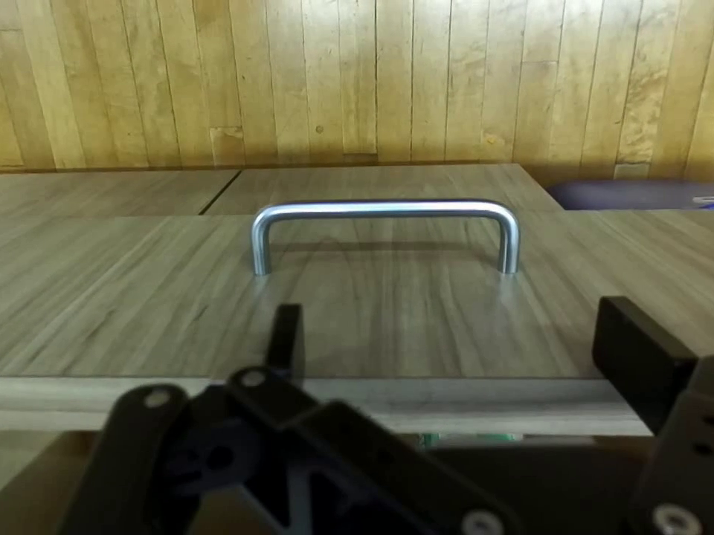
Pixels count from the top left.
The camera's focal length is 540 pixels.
Seen from the camera, the surface at (x=16, y=334) lies at a depth of 19.1 centimetres.
Seen from the camera, the surface at (x=45, y=41) lies at a depth of 88.0 centimetres.
Seen from the camera, the surface at (x=644, y=42) lies at a depth of 85.7 centimetres.
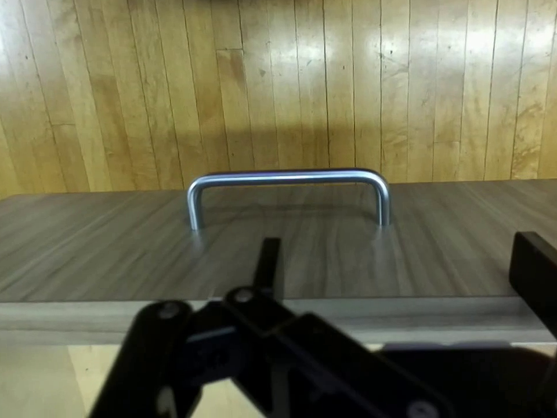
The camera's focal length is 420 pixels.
Seen from the camera, the surface at (x=321, y=38) lies at a depth of 87.7 centimetres.
Seen from the camera, the surface at (x=146, y=40) lies at a depth of 92.9 centimetres.
Seen from the camera, the surface at (x=53, y=40) lies at a depth of 95.8 centimetres.
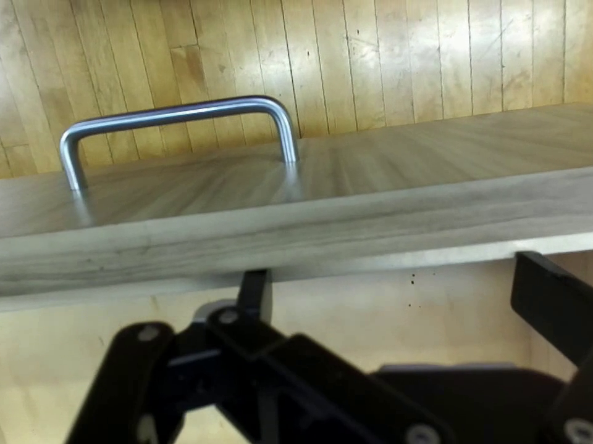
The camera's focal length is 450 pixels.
Seen from the camera, the surface at (x=222, y=94) lies at a depth of 91.4 centimetres.
Seen from the camera, the surface at (x=456, y=68) lies at a depth of 86.8 centimetres.
Seen from the camera, the surface at (x=372, y=392) lies at a depth of 7.9 centimetres.
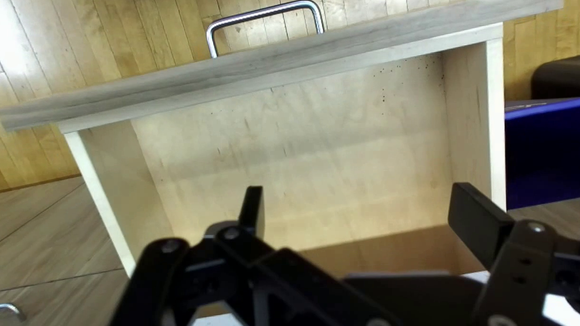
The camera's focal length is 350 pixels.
Seen from the camera, the surface at (x=165, y=286) lies at a depth of 8.9 centimetres.
Seen from the camera, the surface at (x=424, y=161) lies at a depth of 39.3 centimetres.
Seen from the camera, the surface at (x=345, y=8) lies at a depth of 98.2 centimetres.
